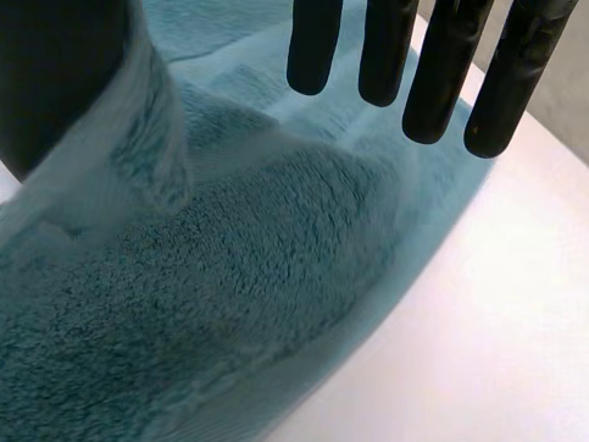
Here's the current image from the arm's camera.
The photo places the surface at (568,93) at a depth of 53 centimetres.
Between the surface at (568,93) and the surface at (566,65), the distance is 3 centimetres.
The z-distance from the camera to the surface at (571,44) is 51 centimetres.
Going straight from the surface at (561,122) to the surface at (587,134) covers 3 centimetres.
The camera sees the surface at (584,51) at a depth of 50 centimetres.
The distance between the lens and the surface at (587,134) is 54 centimetres.
